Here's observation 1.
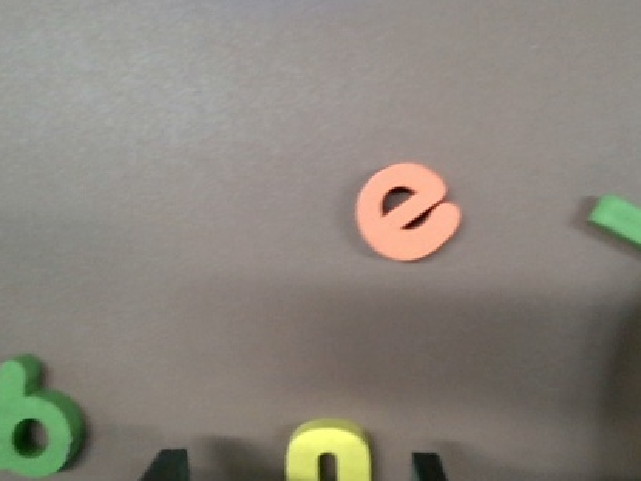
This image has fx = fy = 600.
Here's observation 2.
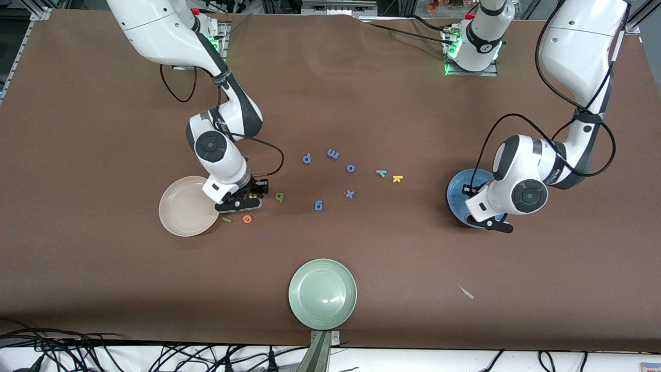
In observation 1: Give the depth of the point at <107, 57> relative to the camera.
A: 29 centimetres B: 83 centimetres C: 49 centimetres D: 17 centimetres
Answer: D
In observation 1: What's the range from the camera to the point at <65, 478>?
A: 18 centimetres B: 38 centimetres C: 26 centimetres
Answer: A
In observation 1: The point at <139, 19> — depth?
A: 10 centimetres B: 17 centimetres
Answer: B
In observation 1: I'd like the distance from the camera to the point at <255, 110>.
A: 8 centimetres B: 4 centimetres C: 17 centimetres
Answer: C
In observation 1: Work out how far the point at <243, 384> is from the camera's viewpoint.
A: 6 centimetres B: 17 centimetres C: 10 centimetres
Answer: B
